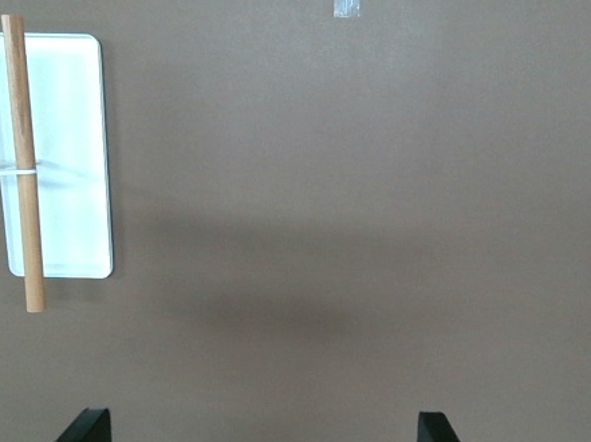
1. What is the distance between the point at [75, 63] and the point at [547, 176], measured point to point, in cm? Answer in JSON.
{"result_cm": 47.2}
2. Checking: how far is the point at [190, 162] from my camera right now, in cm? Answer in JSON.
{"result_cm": 51.6}
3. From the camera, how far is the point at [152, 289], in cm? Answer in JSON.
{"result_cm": 54.3}
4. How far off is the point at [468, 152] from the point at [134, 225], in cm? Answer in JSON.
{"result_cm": 34.2}
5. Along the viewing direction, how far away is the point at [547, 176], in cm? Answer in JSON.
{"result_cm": 51.2}
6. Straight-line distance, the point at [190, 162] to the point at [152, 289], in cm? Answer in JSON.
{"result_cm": 14.0}
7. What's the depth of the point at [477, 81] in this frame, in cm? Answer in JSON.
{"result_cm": 49.6}
